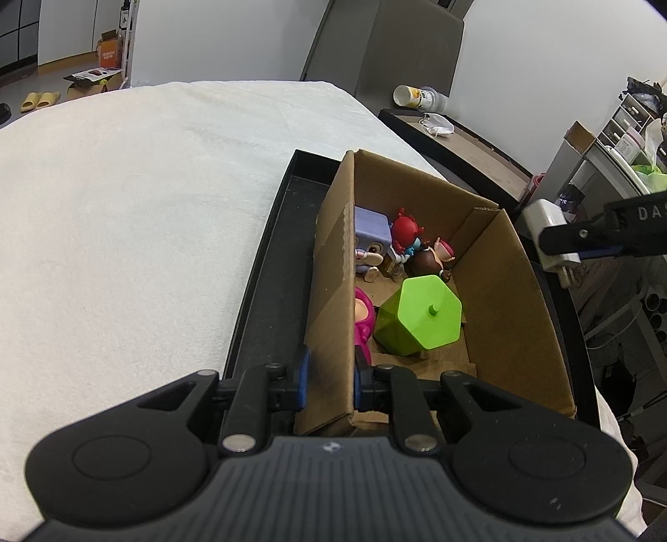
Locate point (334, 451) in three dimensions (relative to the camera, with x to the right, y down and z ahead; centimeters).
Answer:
(0.1, 3.6, 5.7)

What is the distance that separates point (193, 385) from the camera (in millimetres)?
86

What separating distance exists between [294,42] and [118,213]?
5.168 ft

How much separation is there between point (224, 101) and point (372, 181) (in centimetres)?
35.5

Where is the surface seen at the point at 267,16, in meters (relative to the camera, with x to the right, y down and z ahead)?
(-0.305, -1.275, 1.085)

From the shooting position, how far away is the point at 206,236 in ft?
0.873

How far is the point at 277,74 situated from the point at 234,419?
1.784 metres

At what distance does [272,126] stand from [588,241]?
43.4 centimetres

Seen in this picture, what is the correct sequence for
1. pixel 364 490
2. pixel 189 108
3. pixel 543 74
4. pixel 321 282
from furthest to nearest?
pixel 543 74, pixel 189 108, pixel 321 282, pixel 364 490

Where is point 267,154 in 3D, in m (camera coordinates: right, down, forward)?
(-0.081, -0.162, 0.378)

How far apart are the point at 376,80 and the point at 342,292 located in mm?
796

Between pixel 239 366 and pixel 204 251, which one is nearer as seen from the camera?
pixel 239 366

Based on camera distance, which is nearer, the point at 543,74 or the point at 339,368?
the point at 339,368

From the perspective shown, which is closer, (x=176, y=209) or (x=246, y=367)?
(x=246, y=367)

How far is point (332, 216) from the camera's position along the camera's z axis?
8.33 inches

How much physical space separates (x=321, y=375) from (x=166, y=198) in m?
0.249

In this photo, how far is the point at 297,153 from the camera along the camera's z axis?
1.104 feet

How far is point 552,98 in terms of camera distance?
625 mm

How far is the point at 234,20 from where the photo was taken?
1.030 meters

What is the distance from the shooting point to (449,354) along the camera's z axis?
0.832ft

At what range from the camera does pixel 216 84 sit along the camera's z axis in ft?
1.571

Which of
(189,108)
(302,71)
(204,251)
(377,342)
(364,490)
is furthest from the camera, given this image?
(302,71)

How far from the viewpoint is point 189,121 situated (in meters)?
0.376
